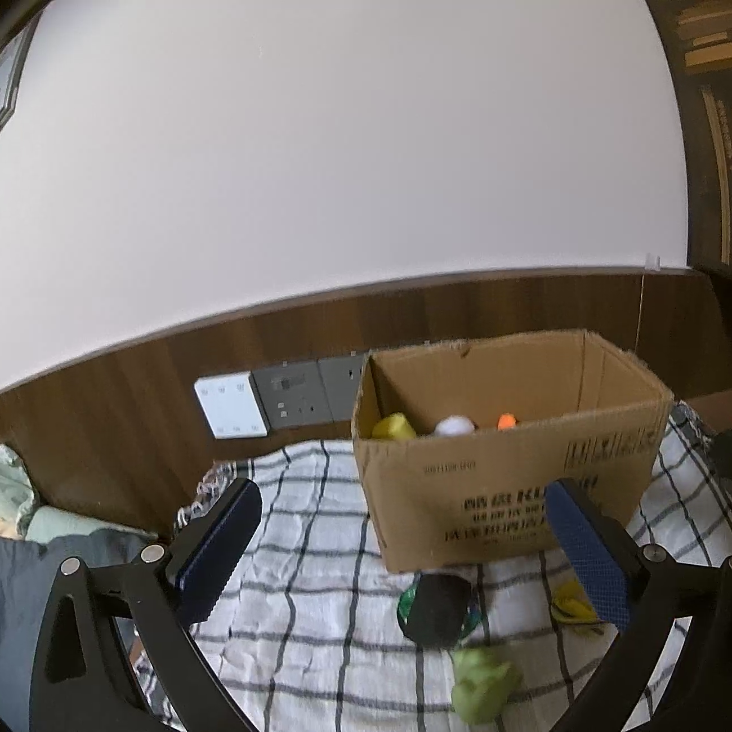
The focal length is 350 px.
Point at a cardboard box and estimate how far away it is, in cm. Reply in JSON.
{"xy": [464, 499], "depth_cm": 22.4}
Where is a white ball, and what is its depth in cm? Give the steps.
Position in the image: (462, 420)
Edges: (436, 425), (474, 425)
Size in the image = 474 - 436 = 38 px
Physical size ~ 4.0 cm
Distance from the camera = focal length * physical size / size in the image = 350 * 4.0 / 38 = 36.8 cm
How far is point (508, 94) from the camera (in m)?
0.282
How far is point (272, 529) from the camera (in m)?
0.323
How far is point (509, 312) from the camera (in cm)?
36.8
